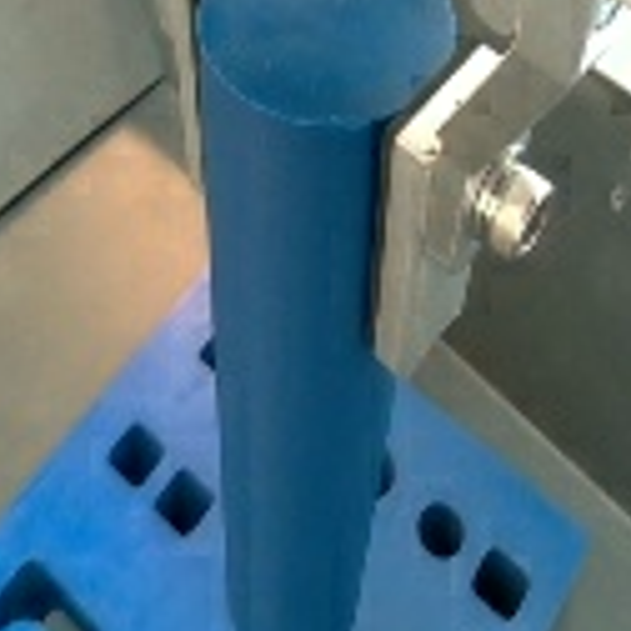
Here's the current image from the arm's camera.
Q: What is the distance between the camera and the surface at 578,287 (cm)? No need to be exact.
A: 41 centimetres.
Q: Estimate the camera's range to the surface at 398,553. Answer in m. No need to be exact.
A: I'd estimate 0.36 metres.
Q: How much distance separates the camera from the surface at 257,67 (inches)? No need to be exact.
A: It's roughly 5 inches from the lens.
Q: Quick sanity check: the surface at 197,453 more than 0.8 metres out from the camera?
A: no
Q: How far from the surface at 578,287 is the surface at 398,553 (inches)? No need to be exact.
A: About 6 inches apart.
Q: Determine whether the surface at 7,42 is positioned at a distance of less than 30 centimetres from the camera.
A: no
